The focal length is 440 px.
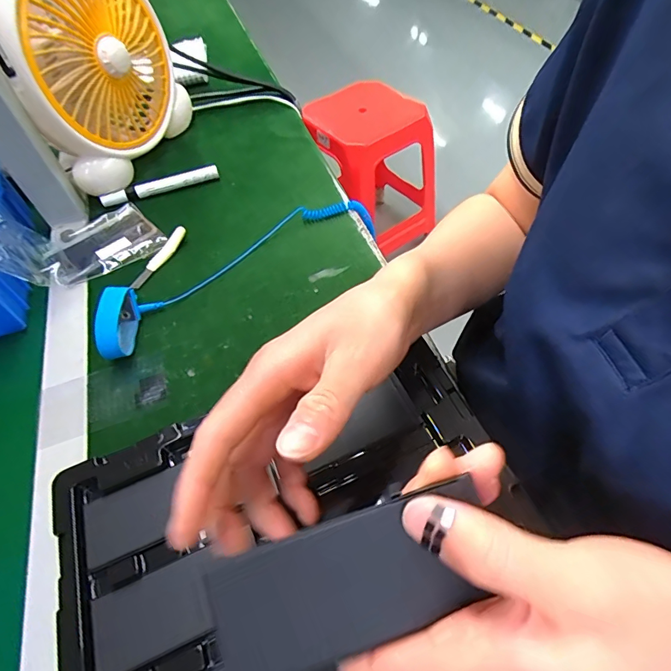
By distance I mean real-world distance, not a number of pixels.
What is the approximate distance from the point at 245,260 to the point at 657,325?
0.368 metres

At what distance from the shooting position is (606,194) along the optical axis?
0.197m

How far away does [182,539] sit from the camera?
0.171 metres

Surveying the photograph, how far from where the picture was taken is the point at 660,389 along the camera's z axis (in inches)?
6.86

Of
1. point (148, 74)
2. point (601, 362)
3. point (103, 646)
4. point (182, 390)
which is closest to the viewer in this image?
point (601, 362)

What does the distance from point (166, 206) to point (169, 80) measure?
0.625 ft

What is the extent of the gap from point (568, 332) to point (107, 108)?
0.585 meters

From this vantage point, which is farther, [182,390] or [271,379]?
[182,390]

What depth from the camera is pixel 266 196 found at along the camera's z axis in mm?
528

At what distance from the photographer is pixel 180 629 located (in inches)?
9.49

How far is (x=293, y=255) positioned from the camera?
45.9 centimetres

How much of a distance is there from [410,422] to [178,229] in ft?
1.094

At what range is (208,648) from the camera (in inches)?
9.42

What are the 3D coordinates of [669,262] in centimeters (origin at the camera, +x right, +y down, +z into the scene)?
(13.2, -2.9, 17.3)

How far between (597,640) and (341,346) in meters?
0.134

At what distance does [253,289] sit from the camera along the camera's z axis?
43.3cm

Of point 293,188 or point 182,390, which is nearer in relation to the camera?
point 182,390

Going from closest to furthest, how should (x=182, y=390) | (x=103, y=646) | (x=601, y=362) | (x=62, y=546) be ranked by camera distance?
1. (x=601, y=362)
2. (x=103, y=646)
3. (x=62, y=546)
4. (x=182, y=390)

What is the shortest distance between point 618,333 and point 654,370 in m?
0.021

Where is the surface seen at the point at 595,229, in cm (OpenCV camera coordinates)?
(11.9, -4.9, 20.0)

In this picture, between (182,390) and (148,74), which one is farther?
(148,74)

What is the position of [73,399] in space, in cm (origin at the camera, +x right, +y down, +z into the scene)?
(-22.7, 5.5, 37.8)

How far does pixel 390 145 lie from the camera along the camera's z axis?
1147 mm
